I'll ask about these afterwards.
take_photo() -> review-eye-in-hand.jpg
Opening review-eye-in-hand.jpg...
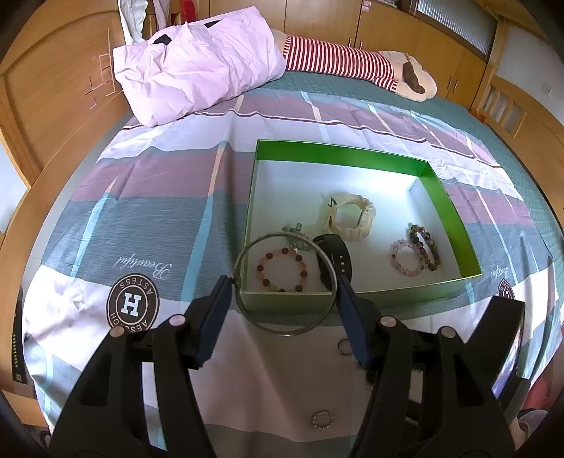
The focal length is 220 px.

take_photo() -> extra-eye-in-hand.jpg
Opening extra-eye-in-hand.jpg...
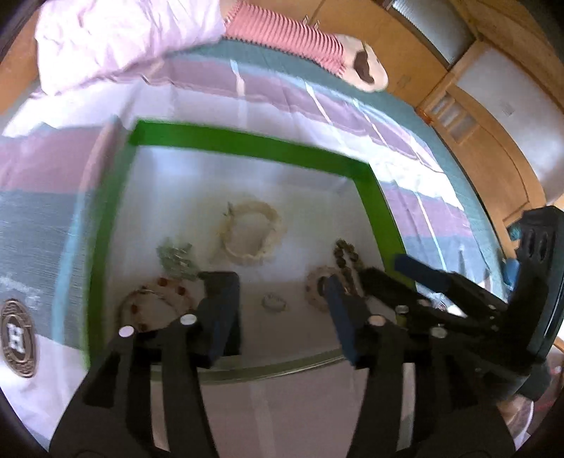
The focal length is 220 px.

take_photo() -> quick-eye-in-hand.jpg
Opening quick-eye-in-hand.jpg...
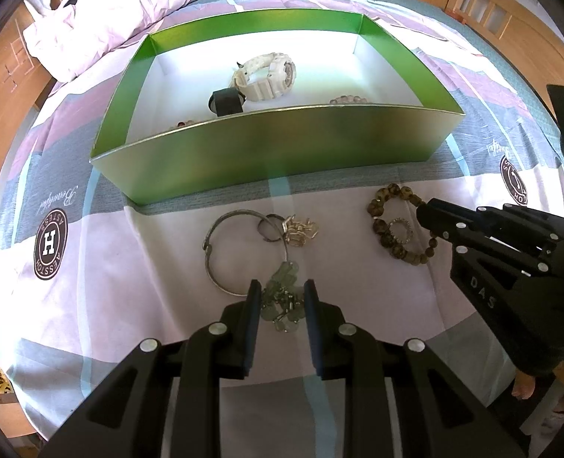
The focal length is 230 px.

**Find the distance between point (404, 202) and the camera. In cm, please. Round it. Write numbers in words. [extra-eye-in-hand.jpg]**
Thirty-eight centimetres

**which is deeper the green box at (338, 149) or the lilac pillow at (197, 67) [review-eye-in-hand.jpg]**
The lilac pillow

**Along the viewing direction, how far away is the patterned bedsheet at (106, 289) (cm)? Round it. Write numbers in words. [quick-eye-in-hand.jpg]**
Fourteen centimetres

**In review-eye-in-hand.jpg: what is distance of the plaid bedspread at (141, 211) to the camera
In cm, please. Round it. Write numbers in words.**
Twenty-eight centimetres

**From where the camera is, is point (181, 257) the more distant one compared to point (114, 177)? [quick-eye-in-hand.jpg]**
Yes

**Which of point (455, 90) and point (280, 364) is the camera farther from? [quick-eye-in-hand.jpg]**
Point (455, 90)

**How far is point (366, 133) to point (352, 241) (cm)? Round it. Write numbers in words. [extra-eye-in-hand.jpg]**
Thirty-five centimetres

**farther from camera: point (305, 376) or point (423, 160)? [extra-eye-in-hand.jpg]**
Point (423, 160)

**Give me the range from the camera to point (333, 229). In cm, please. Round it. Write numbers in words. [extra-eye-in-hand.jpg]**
Twenty-eight centimetres

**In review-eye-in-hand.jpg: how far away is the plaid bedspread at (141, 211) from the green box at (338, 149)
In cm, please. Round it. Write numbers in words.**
Thirty-one centimetres

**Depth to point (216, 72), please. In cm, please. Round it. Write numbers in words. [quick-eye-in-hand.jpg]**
Twenty-three centimetres

